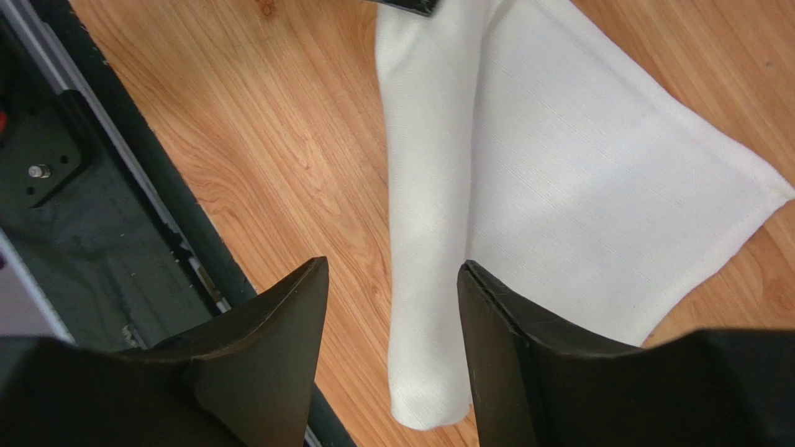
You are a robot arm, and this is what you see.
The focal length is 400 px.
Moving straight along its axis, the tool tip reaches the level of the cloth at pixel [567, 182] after 7.7 centimeters.
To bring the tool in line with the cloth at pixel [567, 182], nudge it right.
